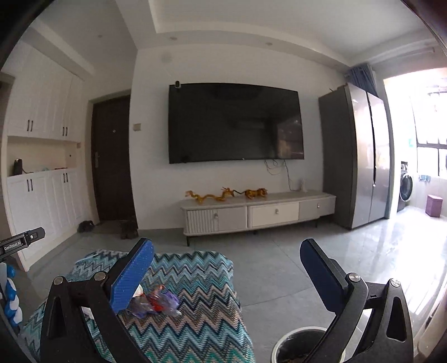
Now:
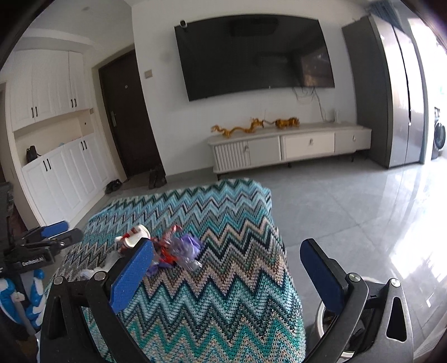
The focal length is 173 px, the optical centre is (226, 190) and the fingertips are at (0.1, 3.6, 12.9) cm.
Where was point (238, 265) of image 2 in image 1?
[206, 315]
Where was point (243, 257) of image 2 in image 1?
[209, 310]
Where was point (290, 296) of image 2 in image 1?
[242, 336]
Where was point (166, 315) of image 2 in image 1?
[156, 345]
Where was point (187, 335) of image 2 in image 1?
[173, 358]
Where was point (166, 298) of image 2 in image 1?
[155, 334]
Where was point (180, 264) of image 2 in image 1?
[165, 312]
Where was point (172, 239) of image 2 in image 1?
[159, 295]
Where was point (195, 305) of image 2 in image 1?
[176, 339]
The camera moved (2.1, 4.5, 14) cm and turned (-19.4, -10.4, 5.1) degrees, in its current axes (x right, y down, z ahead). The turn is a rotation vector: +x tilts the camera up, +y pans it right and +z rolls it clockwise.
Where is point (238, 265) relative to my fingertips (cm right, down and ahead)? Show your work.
Same point in image 1: (206, 315)
Lens distortion: too large to triangulate
Depth by eye ≈ 27.0 cm
Right of the camera ≈ 1.9 cm
Down from the camera ≈ 12.6 cm
Offset = (right, down, depth) − fingertips = (1.9, 12.6, 27.0) − (0.1, 3.6, 12.9) = (1.8, 9.0, 14.1) cm
Is that point where the fingertips would close? no
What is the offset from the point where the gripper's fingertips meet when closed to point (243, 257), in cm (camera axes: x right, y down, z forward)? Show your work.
Same point in image 1: (209, 310)
Lens distortion: too large to triangulate
Depth by eye ≈ 28.3 cm
Right of the camera ≈ 2.9 cm
Down from the camera ≈ 11.6 cm
Offset = (right, down, depth) − fingertips = (2.9, 11.6, 28.3) − (0.1, 3.6, 12.9) = (2.8, 8.0, 15.4) cm
Is that point where the fingertips would close? no
